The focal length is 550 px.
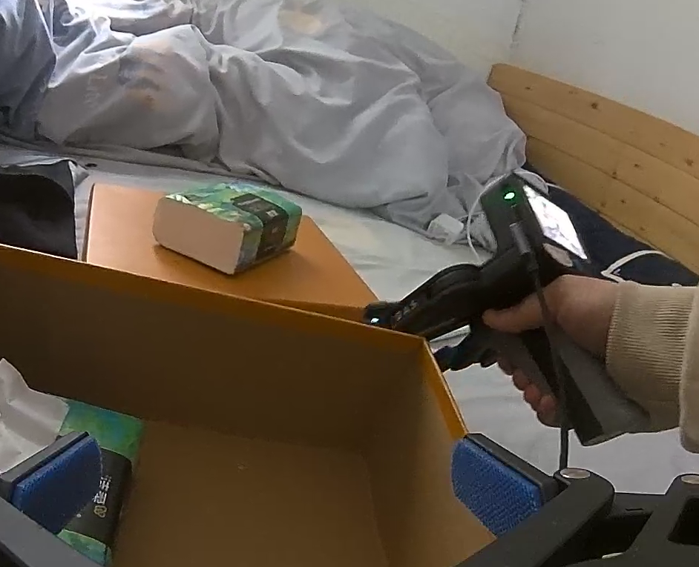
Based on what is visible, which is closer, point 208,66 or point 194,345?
point 194,345

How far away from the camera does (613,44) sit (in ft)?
4.229

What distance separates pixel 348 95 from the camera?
3.392 feet

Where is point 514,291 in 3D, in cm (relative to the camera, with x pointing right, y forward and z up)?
(10.3, 33.7, -0.4)

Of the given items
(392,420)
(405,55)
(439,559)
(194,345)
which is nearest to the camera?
(439,559)

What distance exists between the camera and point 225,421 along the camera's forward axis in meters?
0.366

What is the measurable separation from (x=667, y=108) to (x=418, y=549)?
1.271 meters

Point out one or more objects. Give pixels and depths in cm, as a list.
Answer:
- headboard (674,172): 110.3 cm
- orange cardboard box (191,336): 32.7 cm

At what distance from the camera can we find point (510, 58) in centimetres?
165.5

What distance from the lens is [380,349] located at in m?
0.354

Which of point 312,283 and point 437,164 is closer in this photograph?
point 312,283

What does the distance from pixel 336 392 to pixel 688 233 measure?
3.447 ft

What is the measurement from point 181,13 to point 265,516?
3.836 ft

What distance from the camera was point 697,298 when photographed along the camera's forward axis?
25.8 cm

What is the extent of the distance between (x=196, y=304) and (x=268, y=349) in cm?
5.4

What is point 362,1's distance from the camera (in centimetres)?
141.8

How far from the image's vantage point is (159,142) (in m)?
0.885

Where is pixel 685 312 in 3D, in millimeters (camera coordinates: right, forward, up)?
(186, 266, -13)
